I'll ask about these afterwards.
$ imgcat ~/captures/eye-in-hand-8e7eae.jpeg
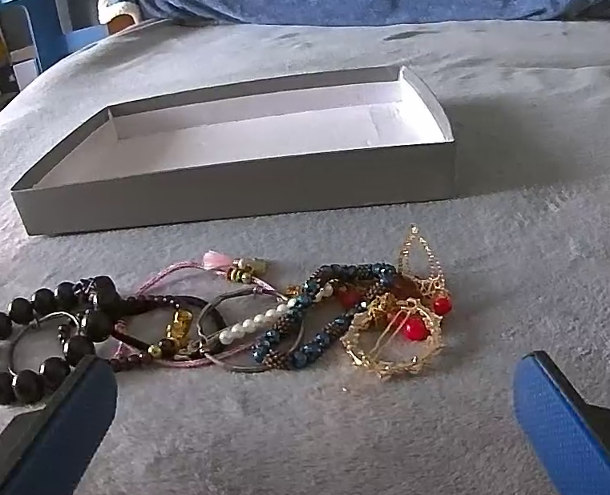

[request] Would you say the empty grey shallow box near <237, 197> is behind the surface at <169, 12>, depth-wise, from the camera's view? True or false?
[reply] false
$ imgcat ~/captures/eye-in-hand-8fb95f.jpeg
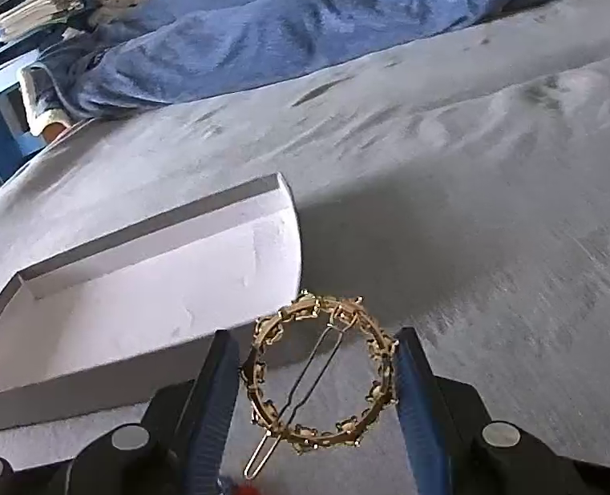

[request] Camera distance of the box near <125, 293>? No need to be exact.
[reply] It's 40 cm away.
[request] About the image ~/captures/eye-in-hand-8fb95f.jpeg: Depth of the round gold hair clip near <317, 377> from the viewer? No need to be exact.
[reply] About 26 cm from the camera.
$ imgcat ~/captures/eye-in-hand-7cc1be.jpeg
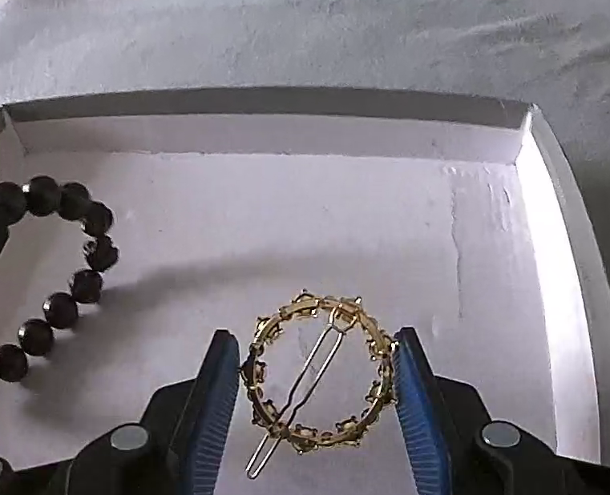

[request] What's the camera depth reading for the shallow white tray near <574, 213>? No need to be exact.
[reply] Somewhere near 15 cm.
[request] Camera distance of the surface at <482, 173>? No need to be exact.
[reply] The depth is 21 cm.
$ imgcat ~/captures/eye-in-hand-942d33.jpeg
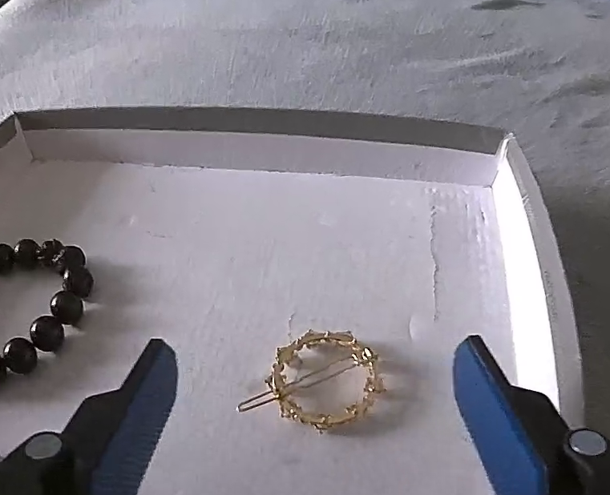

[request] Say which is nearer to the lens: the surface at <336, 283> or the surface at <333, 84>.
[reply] Looks like the surface at <336, 283>.
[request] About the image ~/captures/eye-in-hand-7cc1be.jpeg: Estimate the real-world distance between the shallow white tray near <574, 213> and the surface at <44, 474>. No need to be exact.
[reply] About 17 cm.
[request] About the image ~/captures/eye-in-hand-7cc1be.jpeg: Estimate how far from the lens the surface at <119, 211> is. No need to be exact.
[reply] Its depth is about 22 cm.
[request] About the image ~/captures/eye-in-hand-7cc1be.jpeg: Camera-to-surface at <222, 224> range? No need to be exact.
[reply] It's 21 cm away.
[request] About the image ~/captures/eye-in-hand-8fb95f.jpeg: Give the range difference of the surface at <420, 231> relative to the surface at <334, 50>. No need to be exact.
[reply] Looks like -64 cm.
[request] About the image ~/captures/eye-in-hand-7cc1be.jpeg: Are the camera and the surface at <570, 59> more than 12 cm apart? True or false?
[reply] true
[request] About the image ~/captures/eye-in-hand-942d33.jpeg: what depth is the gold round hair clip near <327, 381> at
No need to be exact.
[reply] Estimated at 17 cm.
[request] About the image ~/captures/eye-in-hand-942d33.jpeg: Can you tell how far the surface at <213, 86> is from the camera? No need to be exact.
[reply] 35 cm.
